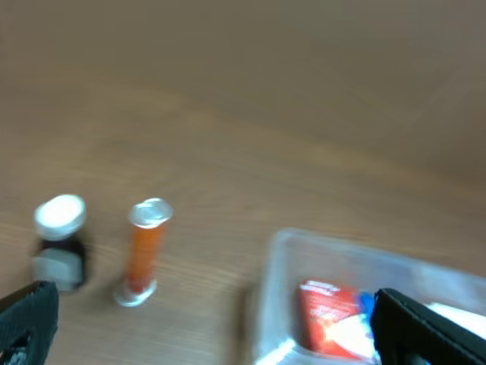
1. How far should the jaws open to grab the dark brown bottle near (61, 214)?
[1] 1.1 inches
[2] 1.6 inches
[3] 2.5 inches
[4] 0.7 inches
2
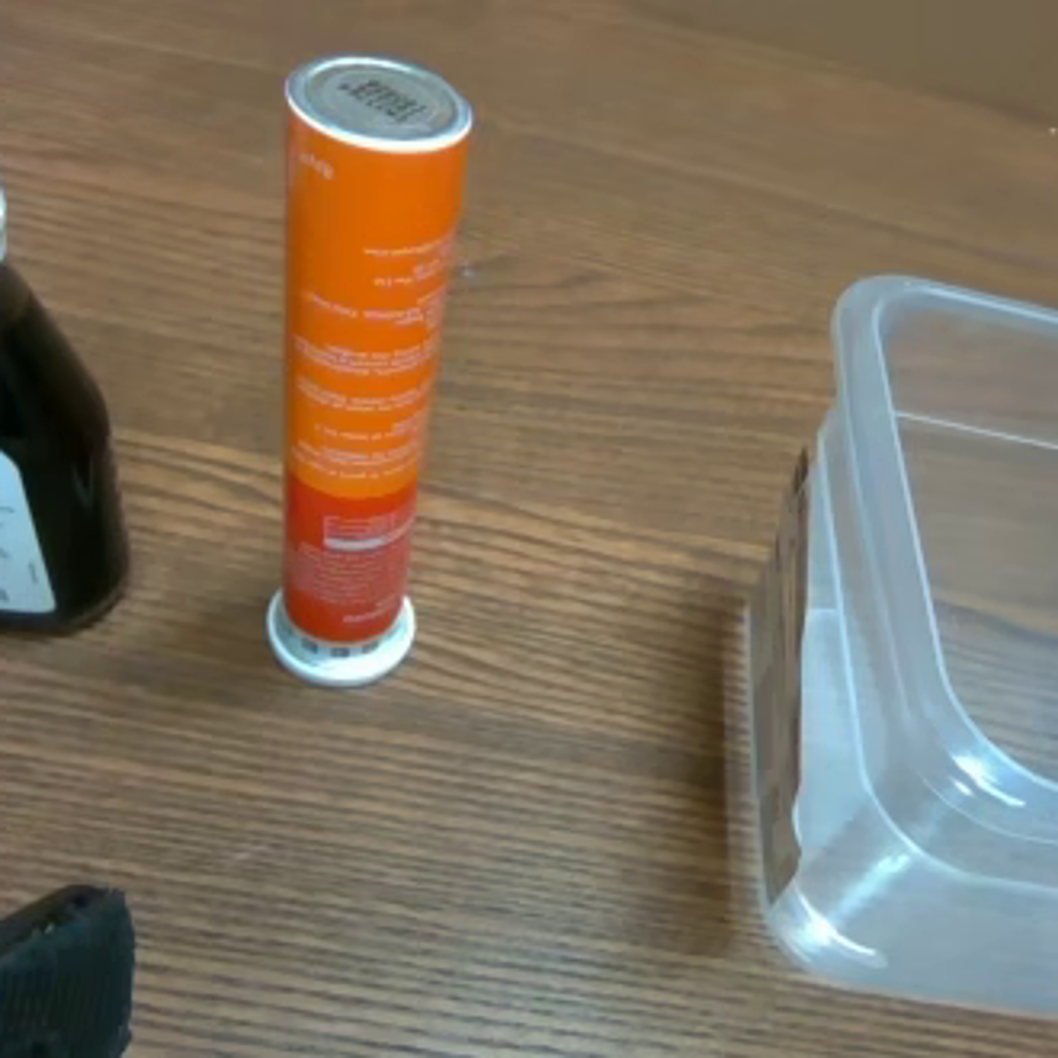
2. How far should the jaws open to grab the orange tube near (376, 117)?
[1] 2.1 inches
[2] 1.0 inches
2
